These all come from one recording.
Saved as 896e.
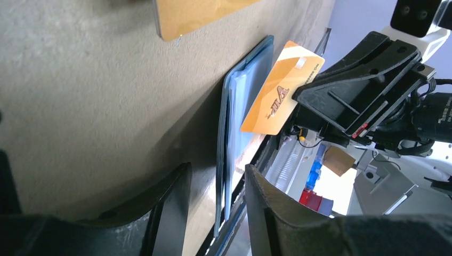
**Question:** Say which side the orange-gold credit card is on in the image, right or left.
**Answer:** Right.

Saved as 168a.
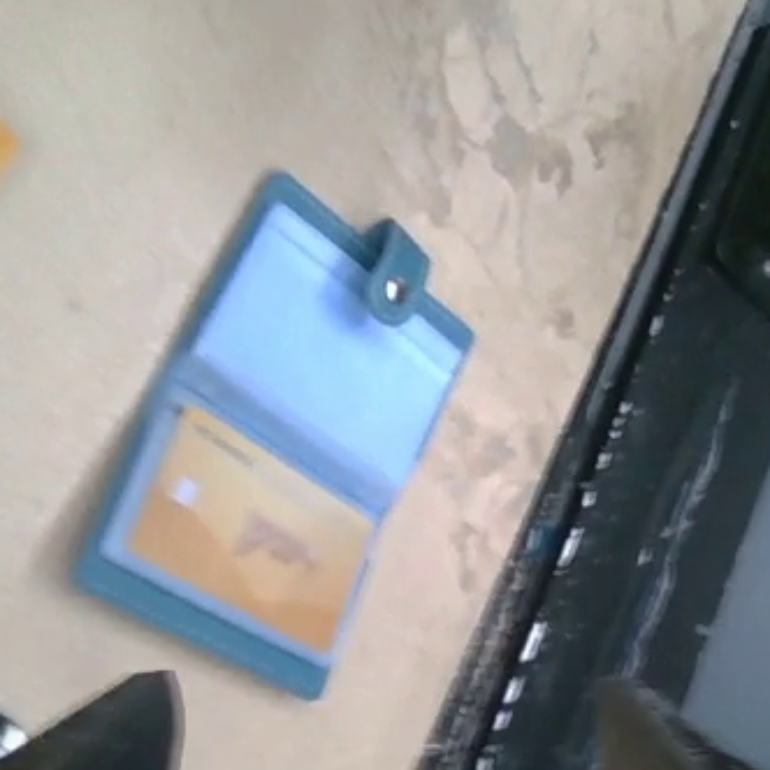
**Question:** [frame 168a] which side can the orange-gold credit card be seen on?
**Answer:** Left.

